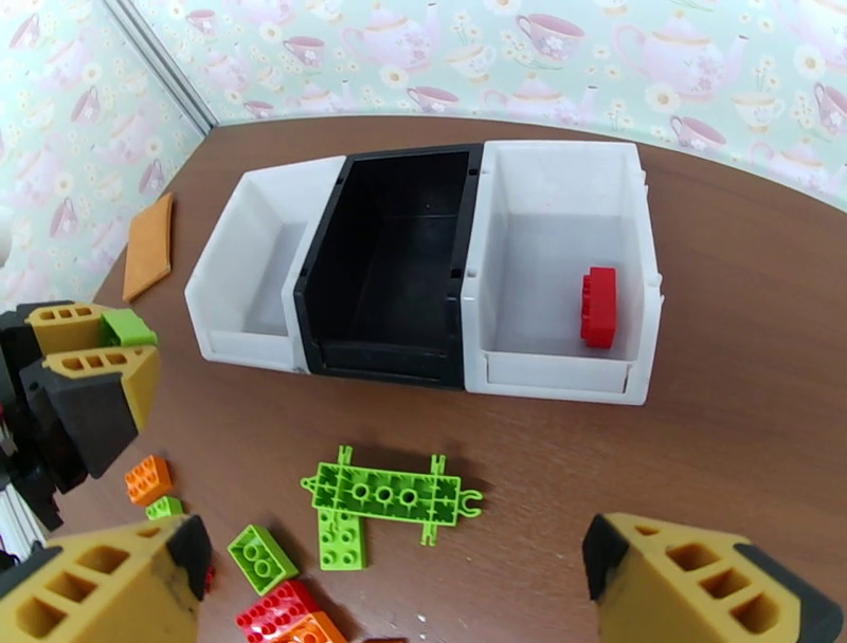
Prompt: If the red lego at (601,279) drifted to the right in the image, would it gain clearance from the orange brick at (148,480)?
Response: yes

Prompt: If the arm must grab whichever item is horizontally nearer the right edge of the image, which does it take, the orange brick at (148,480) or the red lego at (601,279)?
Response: the red lego

